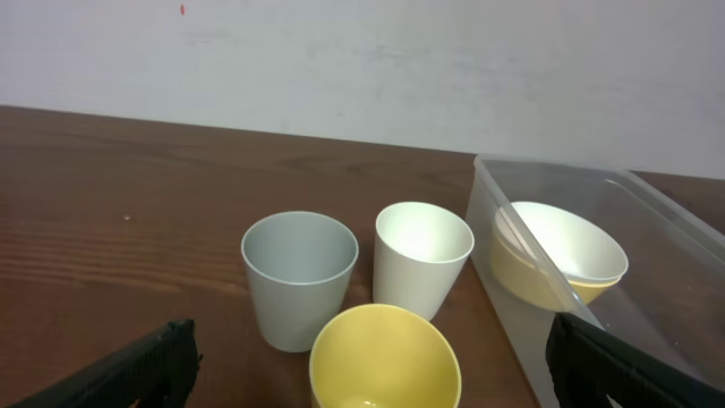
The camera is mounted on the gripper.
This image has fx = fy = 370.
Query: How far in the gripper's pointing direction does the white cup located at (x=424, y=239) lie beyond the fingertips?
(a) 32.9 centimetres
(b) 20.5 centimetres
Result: b
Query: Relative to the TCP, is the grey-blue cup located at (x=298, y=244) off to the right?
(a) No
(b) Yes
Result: a
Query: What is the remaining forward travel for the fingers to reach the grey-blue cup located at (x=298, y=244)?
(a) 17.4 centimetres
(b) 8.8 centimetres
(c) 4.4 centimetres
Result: a
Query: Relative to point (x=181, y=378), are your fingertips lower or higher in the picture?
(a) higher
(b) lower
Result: a
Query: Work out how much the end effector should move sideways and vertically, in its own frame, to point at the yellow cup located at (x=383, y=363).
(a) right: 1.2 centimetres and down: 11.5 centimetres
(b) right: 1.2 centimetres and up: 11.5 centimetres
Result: a
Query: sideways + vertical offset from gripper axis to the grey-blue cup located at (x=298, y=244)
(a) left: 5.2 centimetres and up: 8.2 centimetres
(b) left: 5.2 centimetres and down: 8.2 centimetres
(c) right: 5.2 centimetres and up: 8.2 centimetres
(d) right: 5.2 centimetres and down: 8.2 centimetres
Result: b
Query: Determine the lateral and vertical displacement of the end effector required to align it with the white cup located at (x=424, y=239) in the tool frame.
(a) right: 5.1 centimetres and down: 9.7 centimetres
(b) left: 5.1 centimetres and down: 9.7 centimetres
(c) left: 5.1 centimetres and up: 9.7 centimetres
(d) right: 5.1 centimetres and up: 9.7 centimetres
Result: a
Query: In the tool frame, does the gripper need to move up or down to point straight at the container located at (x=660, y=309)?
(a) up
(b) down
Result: b
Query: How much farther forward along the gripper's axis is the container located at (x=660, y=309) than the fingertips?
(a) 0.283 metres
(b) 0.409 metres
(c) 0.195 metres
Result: c
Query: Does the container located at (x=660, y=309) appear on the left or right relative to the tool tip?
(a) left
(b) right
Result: b
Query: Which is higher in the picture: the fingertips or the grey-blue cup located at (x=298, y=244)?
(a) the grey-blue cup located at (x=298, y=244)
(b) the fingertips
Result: a
